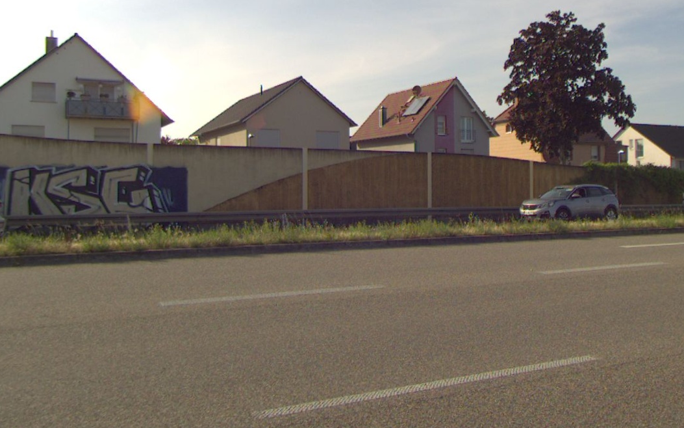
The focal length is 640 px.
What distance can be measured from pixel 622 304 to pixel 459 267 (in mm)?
2830

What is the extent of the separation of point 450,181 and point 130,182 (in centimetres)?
1393

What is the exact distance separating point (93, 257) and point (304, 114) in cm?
3836

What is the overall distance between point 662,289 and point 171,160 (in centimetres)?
1815

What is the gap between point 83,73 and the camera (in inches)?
1622

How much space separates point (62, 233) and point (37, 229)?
1.17m

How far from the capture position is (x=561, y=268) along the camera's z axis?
995cm

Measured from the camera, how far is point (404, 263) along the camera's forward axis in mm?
10447

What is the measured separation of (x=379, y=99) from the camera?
63.0 meters

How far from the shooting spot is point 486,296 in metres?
7.75

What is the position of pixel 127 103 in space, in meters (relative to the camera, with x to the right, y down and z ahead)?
(-13.78, -6.85, 40.97)

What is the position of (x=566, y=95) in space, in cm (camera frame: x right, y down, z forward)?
(1282, -651, 3598)

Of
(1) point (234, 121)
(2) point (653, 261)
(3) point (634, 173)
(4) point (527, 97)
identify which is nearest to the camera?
(2) point (653, 261)

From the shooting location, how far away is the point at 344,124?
4997 cm

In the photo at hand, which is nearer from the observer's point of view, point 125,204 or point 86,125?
point 125,204

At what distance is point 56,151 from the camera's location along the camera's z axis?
21314 mm

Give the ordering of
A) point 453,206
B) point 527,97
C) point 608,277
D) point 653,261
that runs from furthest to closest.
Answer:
point 527,97
point 453,206
point 653,261
point 608,277

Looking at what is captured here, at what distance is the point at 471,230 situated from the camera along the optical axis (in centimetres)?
1460

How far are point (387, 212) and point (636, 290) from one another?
19.3m

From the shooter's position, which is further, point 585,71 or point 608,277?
point 585,71

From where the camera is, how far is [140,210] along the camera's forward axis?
20956 mm

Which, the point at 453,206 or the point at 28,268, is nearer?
the point at 28,268

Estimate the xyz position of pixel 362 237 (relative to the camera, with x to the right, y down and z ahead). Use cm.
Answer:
(43, 46, 1331)
